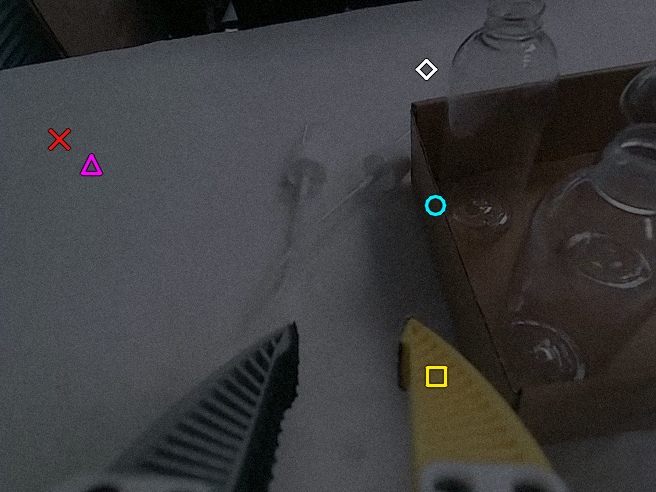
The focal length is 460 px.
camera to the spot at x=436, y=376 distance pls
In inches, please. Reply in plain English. Looks like 4.7 in.
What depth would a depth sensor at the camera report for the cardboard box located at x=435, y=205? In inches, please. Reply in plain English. Maybe 7.9 in.
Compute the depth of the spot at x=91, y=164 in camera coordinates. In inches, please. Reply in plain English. Maybe 11.2 in.
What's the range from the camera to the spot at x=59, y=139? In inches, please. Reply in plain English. Somewhere near 11.8 in.
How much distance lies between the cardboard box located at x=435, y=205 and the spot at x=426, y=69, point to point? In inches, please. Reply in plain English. approx 5.9 in
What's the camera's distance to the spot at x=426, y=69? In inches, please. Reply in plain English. Approximately 12.2 in.
